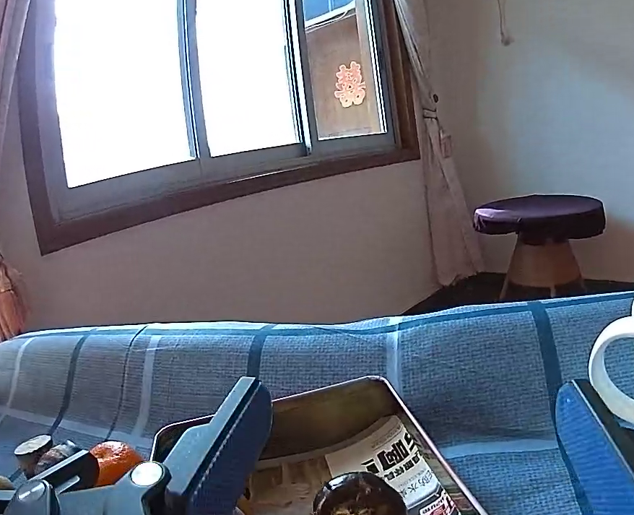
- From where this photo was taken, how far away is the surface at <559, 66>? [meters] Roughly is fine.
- 1.9 m
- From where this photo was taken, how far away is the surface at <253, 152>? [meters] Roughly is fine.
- 1.7 m
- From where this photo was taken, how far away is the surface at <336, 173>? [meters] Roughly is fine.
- 1.9 m
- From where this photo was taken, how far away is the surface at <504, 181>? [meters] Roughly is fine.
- 2.3 m
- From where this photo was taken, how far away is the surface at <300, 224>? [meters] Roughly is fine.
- 1.7 m
